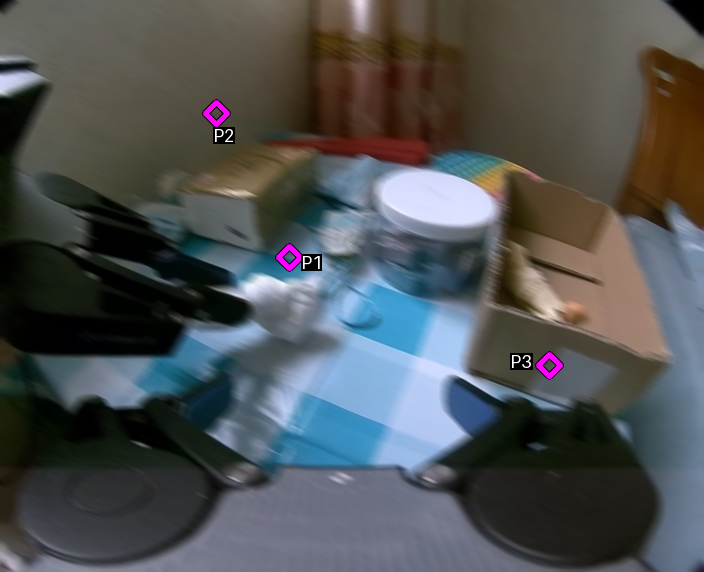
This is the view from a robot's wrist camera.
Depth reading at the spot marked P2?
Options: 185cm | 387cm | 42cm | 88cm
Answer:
42cm
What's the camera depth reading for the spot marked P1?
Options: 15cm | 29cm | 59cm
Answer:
29cm
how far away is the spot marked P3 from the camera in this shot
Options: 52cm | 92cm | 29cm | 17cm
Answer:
17cm
